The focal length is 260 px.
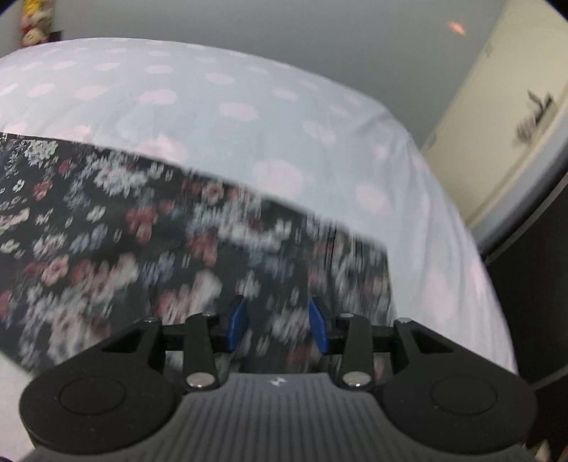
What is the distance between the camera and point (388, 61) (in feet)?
3.72

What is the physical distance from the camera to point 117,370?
0.05 meters

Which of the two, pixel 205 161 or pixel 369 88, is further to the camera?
pixel 369 88

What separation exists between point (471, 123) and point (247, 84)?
1404 mm

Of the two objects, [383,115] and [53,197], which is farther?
[383,115]

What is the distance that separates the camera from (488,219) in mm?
1038

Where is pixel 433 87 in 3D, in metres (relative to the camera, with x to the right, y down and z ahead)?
(0.949, -0.928, 1.232)

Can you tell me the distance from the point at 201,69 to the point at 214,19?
770 millimetres

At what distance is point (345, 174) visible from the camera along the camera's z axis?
0.38 meters

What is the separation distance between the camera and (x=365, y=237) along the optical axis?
0.992 feet

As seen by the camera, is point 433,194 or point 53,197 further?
point 433,194

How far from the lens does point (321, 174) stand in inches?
14.10

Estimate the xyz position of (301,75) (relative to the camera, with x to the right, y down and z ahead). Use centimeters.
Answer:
(6.9, -50.3, 70.4)

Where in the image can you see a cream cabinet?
(497, 124)

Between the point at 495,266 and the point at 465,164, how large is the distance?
60.5cm

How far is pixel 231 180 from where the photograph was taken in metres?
0.29

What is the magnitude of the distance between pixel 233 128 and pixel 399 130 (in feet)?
1.72

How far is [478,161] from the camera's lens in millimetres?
1112
